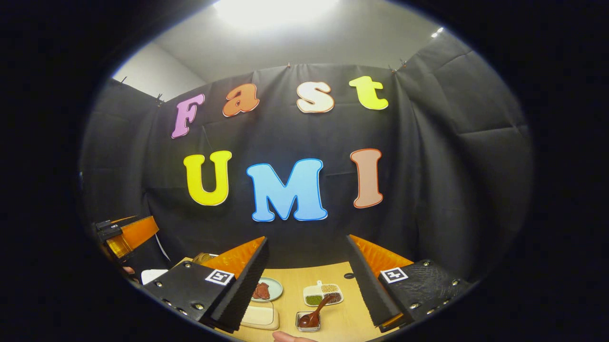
(1) 1300 millimeters — is the spot at (x=388, y=165) closer than that to the camera?
Solution: Yes.
(2) Kindly provide the distance between the spot at (x=280, y=280) and the spot at (x=289, y=241). (Unit: mm)
Solution: 240 millimeters.
(3) how far the spot at (x=299, y=181) from the spot at (x=215, y=196)
(Unit: mm)
Solution: 418 millimeters.
(4) the depth at the spot at (x=248, y=87) (mm)?
Solution: 693 millimeters.
(5) Depth reading at the spot at (x=215, y=196) (mm)?
Solution: 633 millimeters.
(6) So is the spot at (x=280, y=280) further from the camera than 400 millimeters, would you say?
Solution: Yes.
